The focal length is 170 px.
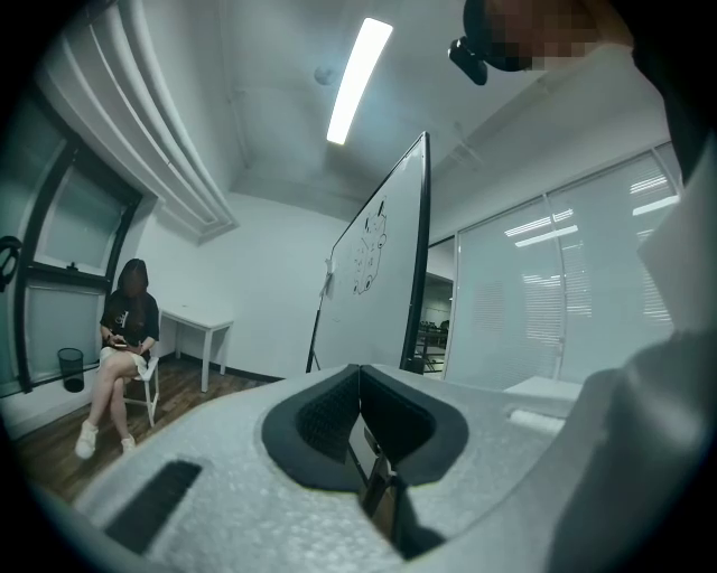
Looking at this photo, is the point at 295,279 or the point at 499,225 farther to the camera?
the point at 295,279

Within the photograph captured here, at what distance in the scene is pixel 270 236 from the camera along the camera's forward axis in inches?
87.69

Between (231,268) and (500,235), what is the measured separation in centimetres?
333.8

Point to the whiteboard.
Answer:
[375, 281]

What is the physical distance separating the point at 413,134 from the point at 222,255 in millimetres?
3141

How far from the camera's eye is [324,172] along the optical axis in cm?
265.5

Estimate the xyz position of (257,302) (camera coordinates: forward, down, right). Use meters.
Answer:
(2.087, 0.253, -1.378)

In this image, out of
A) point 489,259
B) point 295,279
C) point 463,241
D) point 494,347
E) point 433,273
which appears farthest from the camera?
point 433,273

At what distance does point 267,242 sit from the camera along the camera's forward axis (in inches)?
86.81

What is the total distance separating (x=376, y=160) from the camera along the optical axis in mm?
2366

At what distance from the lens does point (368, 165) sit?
2.483 metres

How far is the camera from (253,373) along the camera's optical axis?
199.8 centimetres

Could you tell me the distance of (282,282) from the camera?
2.222 m

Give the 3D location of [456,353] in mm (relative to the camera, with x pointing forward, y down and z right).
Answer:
(1665, 776, 1095)

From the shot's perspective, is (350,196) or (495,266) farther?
(350,196)

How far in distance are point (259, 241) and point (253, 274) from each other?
0.489 m

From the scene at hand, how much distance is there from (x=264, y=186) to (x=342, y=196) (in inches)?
51.33

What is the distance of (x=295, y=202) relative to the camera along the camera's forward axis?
2.448 meters
